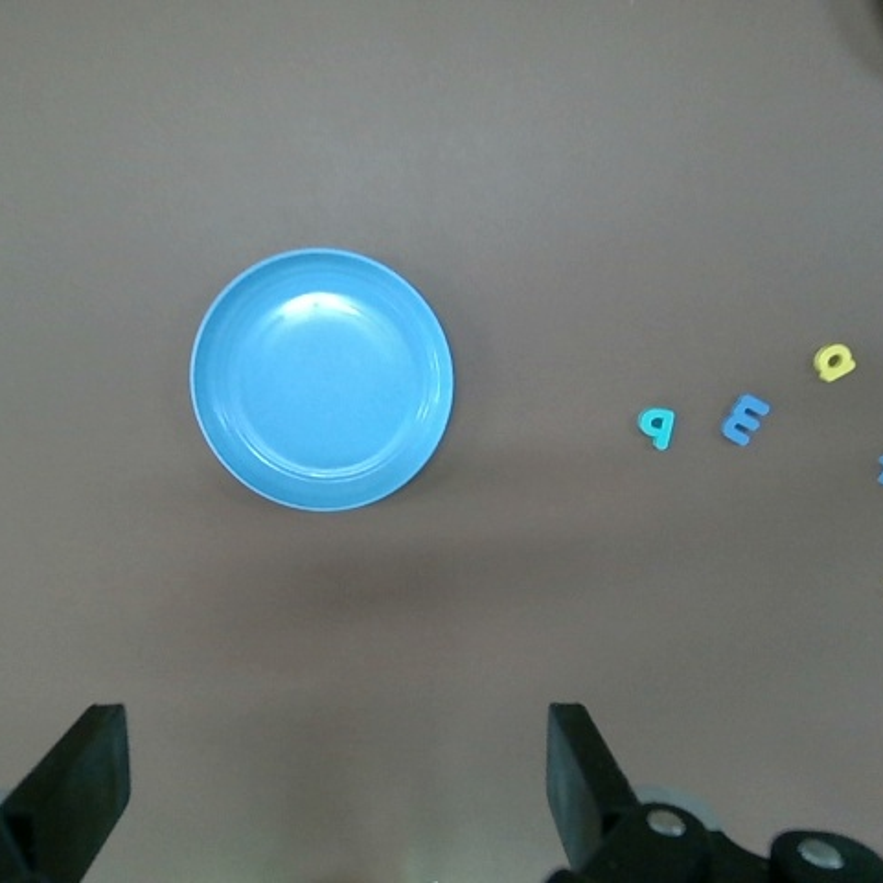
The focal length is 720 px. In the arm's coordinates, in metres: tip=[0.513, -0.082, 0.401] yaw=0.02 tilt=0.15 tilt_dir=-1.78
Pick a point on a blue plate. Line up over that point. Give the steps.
Blue plate: at (319, 357)
Going straight down, the gripper lands at: (389, 408)
Gap right in the image ≈ -0.052 m
Gap up in the image ≈ 0.040 m
Image right, in the arm's axes = (cos(yaw), sin(yaw)) = (cos(0.02), sin(0.02)) = (1.000, 0.020)
Image up, in the arm's axes = (-sin(yaw), cos(yaw)) = (-0.020, 1.000)
Move = gap right × image right + gap up × image up = -0.052 × (1.000, 0.020) + 0.040 × (-0.020, 1.000) = (-0.053, 0.039) m
Goal = tip + move = (0.513, -0.082) + (-0.053, 0.039) = (0.460, -0.043) m
Distance to move = √((-0.053)² + 0.039²) = 0.066 m
Lined up before moving (within 0.02 m)? 0.066 ≥ 0.02, so no
